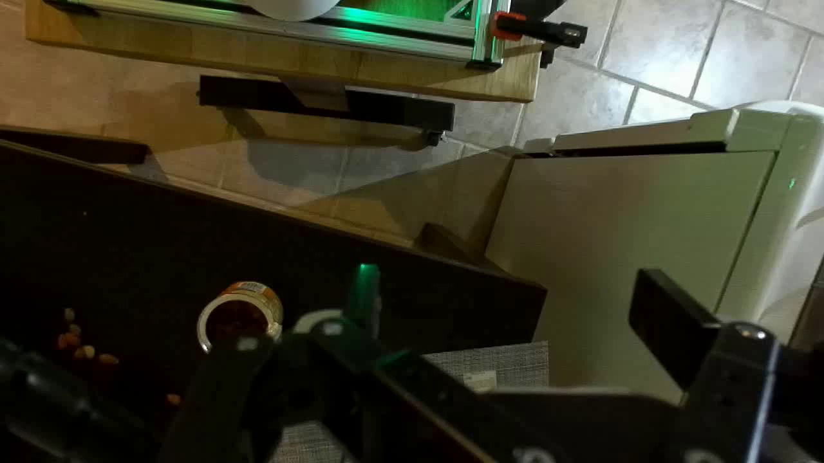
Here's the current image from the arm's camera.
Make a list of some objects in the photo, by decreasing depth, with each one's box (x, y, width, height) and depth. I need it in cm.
- gray woven placemat: [273, 341, 275, 122]; 67.2 cm
- white refrigerator: [486, 102, 338, 299]; 61.2 cm
- wooden board: [25, 0, 514, 102]; 56.9 cm
- open plastic jar: [197, 282, 86, 70]; 56.5 cm
- aluminum frame: [52, 0, 458, 69]; 55.2 cm
- black orange clamp: [490, 12, 98, 56]; 53.5 cm

